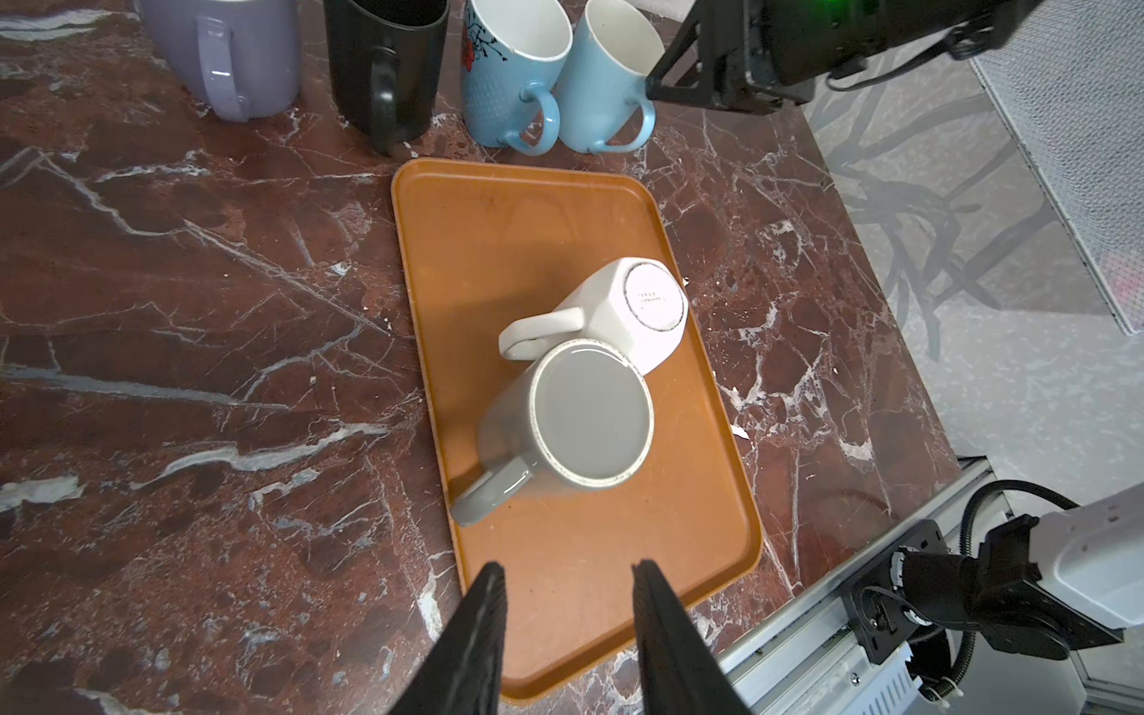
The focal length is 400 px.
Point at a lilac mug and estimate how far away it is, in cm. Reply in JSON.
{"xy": [228, 46], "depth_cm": 23.3}
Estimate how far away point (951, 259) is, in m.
0.610
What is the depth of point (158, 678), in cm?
20.0
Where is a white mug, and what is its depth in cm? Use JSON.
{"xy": [625, 308], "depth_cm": 24.9}
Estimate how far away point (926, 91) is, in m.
0.607
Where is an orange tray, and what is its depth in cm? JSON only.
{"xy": [506, 234], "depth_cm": 36.0}
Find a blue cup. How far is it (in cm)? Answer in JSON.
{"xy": [518, 33], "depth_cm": 33.8}
